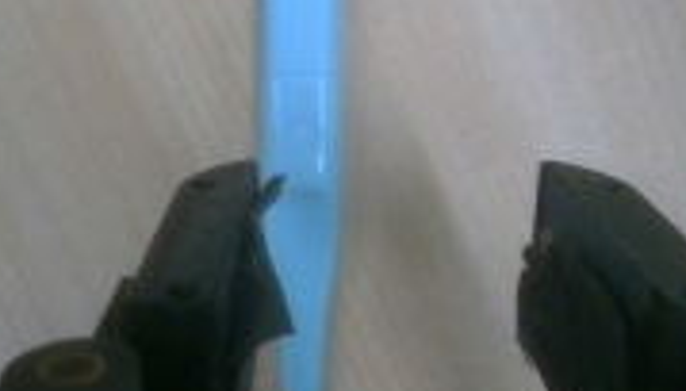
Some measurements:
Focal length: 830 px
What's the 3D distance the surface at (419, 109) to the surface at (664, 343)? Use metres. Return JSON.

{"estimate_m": 0.069}

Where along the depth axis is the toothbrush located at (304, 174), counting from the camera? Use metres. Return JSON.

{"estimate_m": 0.130}

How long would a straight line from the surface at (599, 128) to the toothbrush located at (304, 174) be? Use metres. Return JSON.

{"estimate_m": 0.048}

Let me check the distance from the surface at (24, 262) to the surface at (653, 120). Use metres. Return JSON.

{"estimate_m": 0.104}

